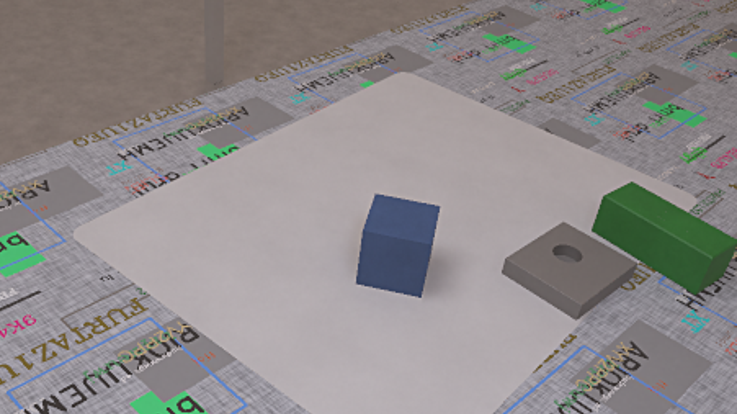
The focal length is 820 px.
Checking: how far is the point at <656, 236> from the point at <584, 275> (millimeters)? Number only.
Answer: 82
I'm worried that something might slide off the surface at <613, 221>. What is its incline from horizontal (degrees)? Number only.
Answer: 90
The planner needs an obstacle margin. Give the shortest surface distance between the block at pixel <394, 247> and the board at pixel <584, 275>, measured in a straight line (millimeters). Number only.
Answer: 62
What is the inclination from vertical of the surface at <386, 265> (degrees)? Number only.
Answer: 0
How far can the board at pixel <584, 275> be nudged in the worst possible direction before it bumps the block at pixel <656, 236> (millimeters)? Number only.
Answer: 26
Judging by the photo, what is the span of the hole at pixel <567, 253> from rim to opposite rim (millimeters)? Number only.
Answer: 25
